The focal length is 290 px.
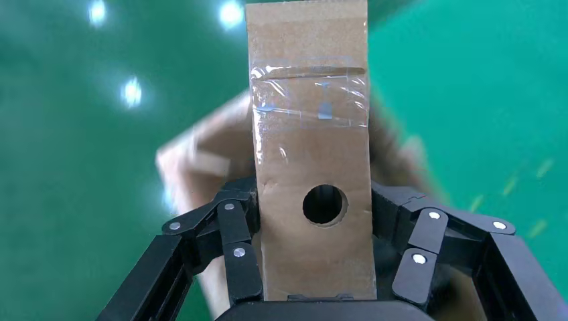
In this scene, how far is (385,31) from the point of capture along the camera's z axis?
20.16 inches

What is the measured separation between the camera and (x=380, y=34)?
51.3cm

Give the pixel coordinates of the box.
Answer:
(312, 126)

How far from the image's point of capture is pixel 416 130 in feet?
1.626

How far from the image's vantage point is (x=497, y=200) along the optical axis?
45.6 cm
